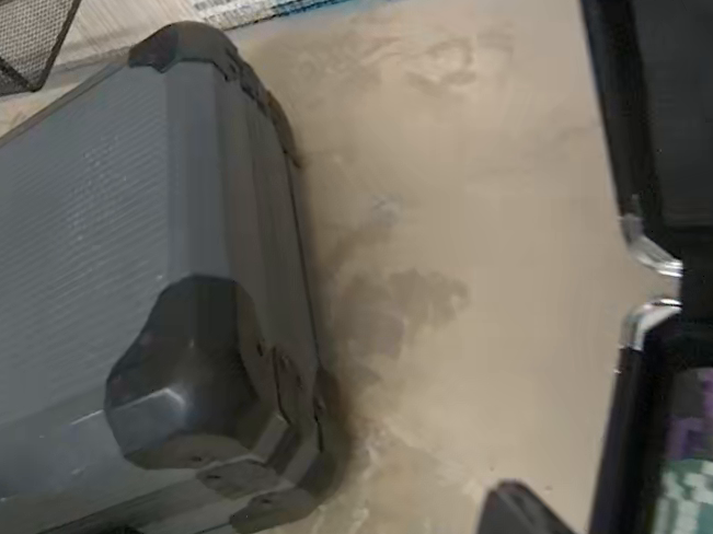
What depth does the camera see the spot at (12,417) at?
27.9 cm
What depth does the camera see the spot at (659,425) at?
26.1 cm
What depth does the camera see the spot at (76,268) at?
30.5 cm
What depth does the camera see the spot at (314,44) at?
46.9 cm
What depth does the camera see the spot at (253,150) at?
35.1 cm
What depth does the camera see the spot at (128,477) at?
27.4 cm
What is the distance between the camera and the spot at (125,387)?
25.9 cm
